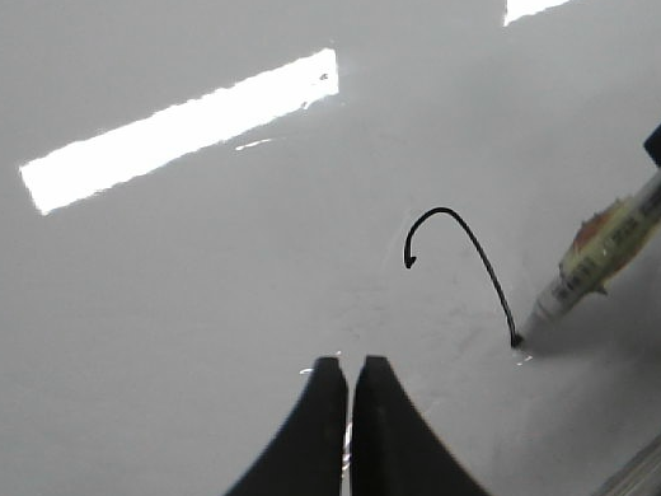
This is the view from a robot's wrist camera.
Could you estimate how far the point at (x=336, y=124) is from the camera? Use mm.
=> Roughly 318 millimeters.
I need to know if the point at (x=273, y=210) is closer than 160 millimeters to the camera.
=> nope
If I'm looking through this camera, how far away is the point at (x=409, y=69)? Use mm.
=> The camera is 343 millimeters from the point at (x=409, y=69).
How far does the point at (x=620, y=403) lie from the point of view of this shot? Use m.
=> Maybe 0.312 meters.
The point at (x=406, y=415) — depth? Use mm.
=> Close to 91 millimeters.
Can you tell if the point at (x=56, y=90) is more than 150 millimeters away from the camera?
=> yep
